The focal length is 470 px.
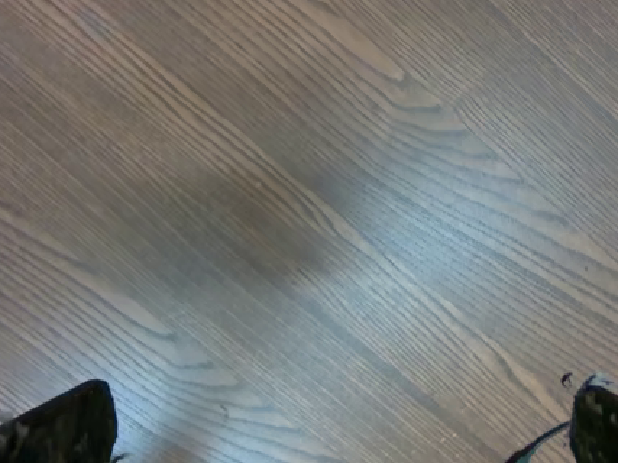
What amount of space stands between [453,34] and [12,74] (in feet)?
1.136

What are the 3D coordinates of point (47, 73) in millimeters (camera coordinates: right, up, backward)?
(-201, 122, -380)

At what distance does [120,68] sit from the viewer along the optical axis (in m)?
0.379

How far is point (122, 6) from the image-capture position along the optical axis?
37.6 centimetres

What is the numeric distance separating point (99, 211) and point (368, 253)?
21.7cm

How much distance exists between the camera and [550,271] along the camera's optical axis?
38.6 centimetres

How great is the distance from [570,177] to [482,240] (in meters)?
0.093

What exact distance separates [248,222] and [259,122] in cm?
8.0

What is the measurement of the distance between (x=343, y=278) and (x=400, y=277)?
0.047 metres

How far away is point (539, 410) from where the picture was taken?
39.5 cm

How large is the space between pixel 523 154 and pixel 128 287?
1.123 feet

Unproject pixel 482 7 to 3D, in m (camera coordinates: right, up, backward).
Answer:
(0.141, 0.181, -0.373)

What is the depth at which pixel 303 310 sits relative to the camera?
39.1cm

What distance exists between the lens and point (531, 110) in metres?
0.378

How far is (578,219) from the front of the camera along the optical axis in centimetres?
38.3

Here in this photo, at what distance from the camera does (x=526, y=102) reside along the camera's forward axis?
0.377m

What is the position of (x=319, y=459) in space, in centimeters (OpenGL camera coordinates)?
(0.9, -19.6, -40.0)

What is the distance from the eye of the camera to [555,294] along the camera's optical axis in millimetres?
388
